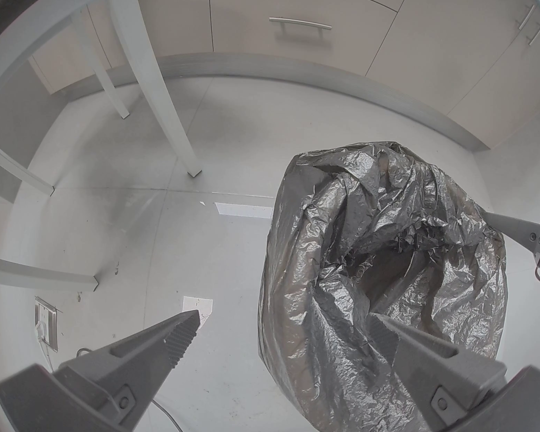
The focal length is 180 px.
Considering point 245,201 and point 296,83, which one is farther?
point 296,83

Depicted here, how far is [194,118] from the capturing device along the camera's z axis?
0.447 m

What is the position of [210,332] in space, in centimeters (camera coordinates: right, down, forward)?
(-10.9, 20.6, 27.5)

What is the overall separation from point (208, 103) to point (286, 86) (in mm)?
265

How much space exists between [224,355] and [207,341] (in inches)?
1.54

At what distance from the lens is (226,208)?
360mm

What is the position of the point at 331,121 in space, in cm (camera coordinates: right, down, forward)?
(18.2, -28.8, 49.0)

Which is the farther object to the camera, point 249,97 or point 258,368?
point 249,97

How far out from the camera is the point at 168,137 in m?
0.272

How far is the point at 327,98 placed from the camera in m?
0.534

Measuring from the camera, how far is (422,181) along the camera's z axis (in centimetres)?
12.4

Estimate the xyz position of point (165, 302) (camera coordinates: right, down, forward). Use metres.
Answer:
(-0.195, 0.158, 0.284)

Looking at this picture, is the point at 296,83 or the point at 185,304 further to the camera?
the point at 296,83

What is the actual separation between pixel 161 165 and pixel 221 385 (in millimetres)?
478

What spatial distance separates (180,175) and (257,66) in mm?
445

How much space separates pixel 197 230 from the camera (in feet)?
1.111

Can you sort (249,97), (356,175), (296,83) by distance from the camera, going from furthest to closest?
(296,83)
(249,97)
(356,175)

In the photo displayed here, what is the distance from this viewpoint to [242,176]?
15.36 inches

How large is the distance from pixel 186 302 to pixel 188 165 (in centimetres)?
26.2

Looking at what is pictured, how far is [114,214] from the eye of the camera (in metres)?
0.331

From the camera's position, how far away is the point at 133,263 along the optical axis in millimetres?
301

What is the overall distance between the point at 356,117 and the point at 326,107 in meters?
0.105

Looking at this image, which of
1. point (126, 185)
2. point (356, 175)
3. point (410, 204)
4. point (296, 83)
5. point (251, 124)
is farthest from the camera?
point (296, 83)
